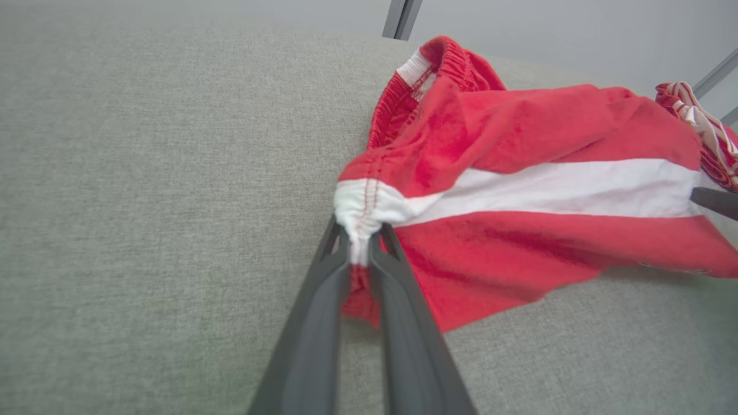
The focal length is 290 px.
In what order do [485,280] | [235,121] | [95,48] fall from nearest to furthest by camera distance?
[485,280] < [235,121] < [95,48]

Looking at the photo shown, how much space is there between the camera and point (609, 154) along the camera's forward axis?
15.5cm

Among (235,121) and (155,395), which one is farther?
(235,121)

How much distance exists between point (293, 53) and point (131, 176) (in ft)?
0.573

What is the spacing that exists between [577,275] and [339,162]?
149mm

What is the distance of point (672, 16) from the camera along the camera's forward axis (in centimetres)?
67.3

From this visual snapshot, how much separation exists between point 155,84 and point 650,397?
1.152ft

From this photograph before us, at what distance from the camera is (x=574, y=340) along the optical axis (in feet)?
0.502

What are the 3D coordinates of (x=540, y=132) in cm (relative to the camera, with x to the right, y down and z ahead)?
(8.0, -3.5, 13.3)

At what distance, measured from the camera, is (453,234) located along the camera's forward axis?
0.420 feet

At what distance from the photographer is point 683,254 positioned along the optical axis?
15.5 centimetres

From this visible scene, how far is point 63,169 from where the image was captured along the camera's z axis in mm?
139

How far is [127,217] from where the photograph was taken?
0.132 metres

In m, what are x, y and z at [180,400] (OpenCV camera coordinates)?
(-0.068, 0.070, 0.103)

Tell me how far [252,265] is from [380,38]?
0.307 m

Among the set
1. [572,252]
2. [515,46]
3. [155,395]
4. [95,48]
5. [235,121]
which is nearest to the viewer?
[155,395]

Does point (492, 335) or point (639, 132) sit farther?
point (639, 132)

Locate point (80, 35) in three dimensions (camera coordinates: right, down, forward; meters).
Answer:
(-0.233, -0.139, 0.212)

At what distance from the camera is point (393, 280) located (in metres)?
0.071

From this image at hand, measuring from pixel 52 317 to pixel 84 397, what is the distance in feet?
0.112

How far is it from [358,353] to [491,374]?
0.209ft

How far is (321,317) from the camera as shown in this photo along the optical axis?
2.49 inches

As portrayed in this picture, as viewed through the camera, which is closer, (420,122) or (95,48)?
(420,122)
